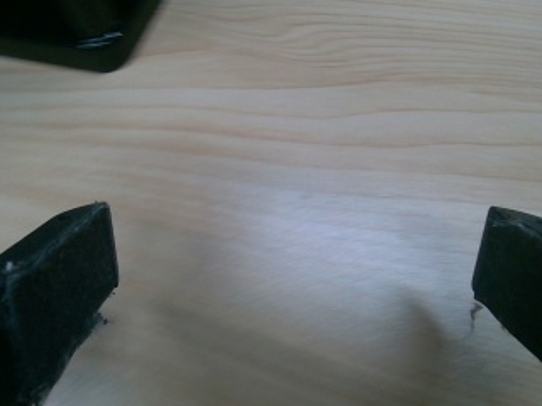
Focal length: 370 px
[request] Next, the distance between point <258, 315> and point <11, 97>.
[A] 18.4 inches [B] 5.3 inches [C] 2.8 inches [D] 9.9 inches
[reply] [B]
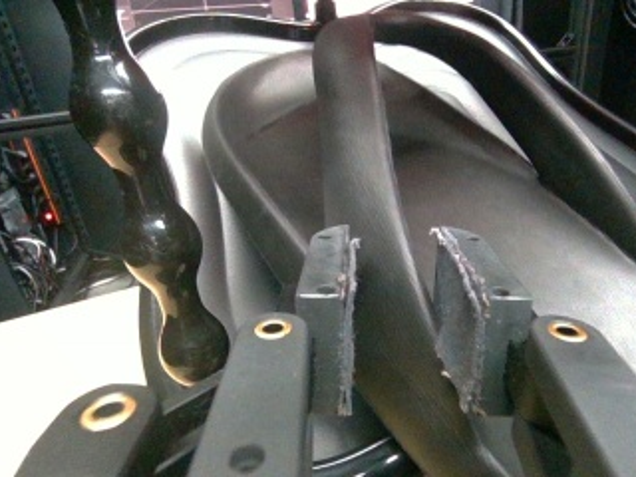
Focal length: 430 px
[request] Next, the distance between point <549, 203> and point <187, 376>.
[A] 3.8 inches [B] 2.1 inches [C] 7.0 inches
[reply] [C]
